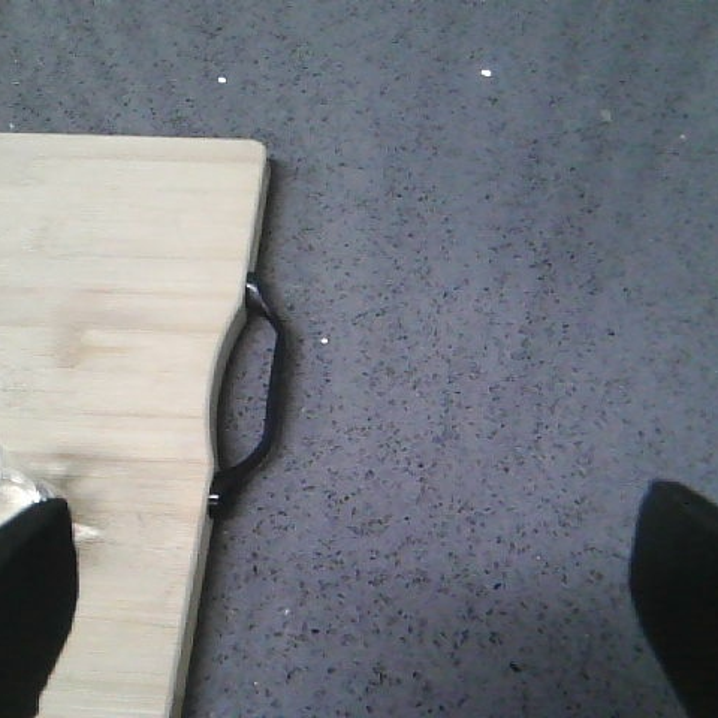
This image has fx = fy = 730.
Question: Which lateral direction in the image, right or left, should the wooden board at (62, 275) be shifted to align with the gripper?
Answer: right

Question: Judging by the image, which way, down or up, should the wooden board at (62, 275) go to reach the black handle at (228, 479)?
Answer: down

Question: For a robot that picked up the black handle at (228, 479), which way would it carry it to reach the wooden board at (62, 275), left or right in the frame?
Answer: left

